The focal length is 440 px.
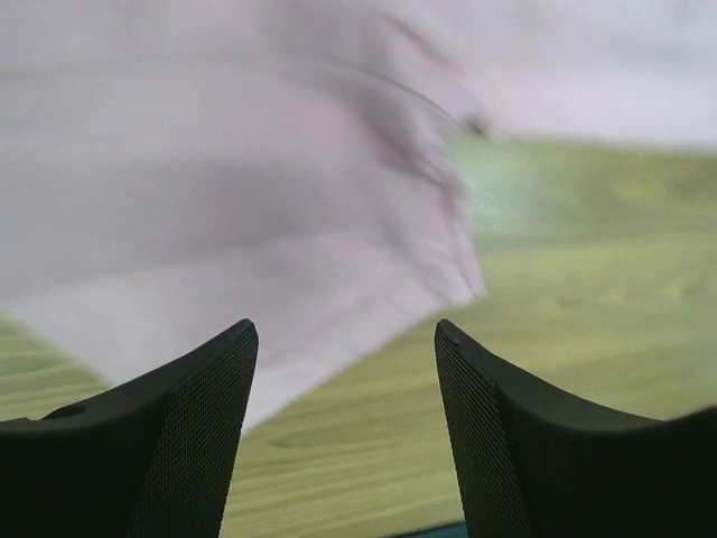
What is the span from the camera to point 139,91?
0.148 m

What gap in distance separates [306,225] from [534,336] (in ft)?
0.499

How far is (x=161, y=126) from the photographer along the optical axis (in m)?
0.155

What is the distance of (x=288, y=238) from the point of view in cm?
18.6

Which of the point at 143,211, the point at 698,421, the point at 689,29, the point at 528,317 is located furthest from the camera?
the point at 528,317

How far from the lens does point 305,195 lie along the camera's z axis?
179 millimetres

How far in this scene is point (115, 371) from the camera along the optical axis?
0.193 m

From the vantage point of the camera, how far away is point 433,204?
196 millimetres

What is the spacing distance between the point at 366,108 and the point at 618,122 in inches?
4.76

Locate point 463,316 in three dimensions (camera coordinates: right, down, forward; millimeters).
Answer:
(54, 22, 232)

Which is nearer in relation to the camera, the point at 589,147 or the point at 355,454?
the point at 589,147

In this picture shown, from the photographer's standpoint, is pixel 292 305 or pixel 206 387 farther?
pixel 292 305

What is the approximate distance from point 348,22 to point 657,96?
0.147 meters

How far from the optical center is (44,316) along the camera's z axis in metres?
0.175

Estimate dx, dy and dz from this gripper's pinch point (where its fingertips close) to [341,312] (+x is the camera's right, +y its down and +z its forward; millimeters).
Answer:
(-3, -1, 61)

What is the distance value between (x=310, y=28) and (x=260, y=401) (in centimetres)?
16.8

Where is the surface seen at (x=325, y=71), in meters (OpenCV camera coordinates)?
(-0.013, -0.074, 0.160)

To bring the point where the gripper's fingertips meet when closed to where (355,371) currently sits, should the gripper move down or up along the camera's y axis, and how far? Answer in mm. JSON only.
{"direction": "down", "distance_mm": 32}

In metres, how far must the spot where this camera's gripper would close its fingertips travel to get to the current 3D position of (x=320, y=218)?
0.056

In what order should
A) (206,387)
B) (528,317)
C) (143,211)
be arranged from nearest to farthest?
(206,387), (143,211), (528,317)

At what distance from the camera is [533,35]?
0.172 meters

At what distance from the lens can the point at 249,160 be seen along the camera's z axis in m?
0.167

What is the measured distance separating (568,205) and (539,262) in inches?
1.26

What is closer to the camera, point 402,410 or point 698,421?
point 698,421

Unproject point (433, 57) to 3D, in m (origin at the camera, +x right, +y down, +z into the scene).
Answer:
(0.027, -0.082, 0.166)

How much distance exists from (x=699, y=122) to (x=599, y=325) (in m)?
0.119

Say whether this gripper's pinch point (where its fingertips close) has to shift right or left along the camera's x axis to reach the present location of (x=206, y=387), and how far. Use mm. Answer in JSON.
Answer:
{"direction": "left", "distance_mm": 30}
